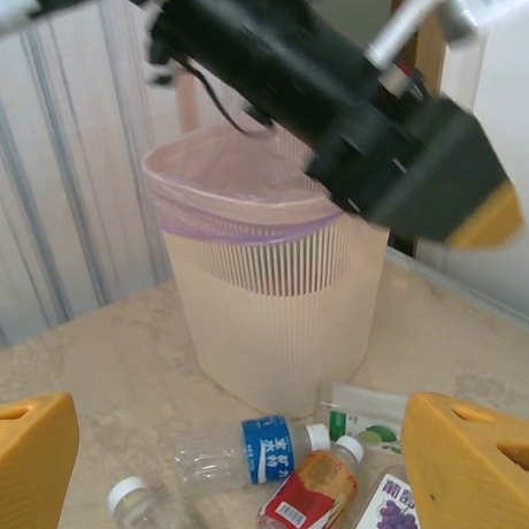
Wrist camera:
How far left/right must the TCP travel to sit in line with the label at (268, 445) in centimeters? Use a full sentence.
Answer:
The off-center distance of the label at (268, 445) from the gripper centerline is 2.8 centimeters right.
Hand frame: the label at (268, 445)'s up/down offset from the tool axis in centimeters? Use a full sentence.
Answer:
The up/down offset of the label at (268, 445) from the tool axis, in the end effector's frame, is 30.7 centimeters down.
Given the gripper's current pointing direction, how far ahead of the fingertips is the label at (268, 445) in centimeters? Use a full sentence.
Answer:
The along-axis distance from the fingertips to the label at (268, 445) works out to 24.9 centimeters.
